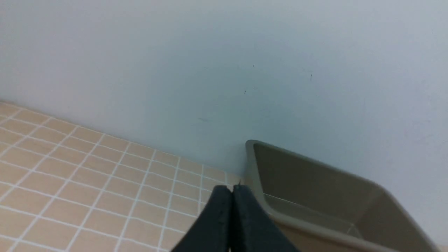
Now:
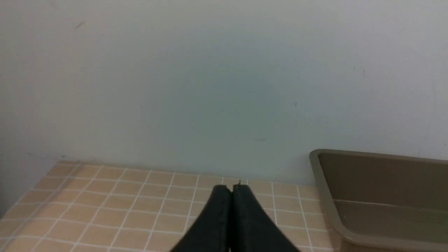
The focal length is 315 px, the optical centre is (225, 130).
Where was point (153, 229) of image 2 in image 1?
[70, 179]
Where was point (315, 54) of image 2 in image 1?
[272, 48]
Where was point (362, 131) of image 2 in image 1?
[295, 132]
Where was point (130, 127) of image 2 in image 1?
[68, 73]
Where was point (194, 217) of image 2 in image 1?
[117, 177]
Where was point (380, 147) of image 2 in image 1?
[307, 151]
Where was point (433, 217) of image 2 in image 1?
[337, 222]
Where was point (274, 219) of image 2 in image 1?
[199, 196]
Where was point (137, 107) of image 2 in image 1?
[81, 53]
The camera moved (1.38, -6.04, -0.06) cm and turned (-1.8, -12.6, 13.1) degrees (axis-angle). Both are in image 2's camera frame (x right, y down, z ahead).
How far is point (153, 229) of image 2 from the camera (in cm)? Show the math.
Match in image 1: (70, 179)
Lens distortion: small
Without the rotation = (70, 179) rotated by (1.8, 12.6, -13.1) degrees = (161, 189)
Disparity in y = 189 - 229 = -40 px
Pixels from centre = 189 - 130 = 59 px
Depth = (focal length · move down - pixels from centre · move ahead) / disparity = (315 · (-6.04) - 59 · (-0.06)) / (-40) = (-1902.6 - (-3.54)) / (-40) = -1899.06 / (-40) = 47.5 cm
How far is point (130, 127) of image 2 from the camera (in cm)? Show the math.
Match in image 1: (68, 73)
Lens distortion: small
Without the rotation = (68, 73) rotated by (1.8, 12.6, -13.1) degrees = (137, 95)
Disparity in y = 95 - 127 = -32 px
Pixels from centre = 95 - 130 = -35 px
Depth = (focal length · move down - pixels from centre · move ahead) / disparity = (315 · (-6.04) - (-35) · (-0.06)) / (-32) = (-1902.6 - 2.1) / (-32) = -1904.7 / (-32) = 59.5 cm
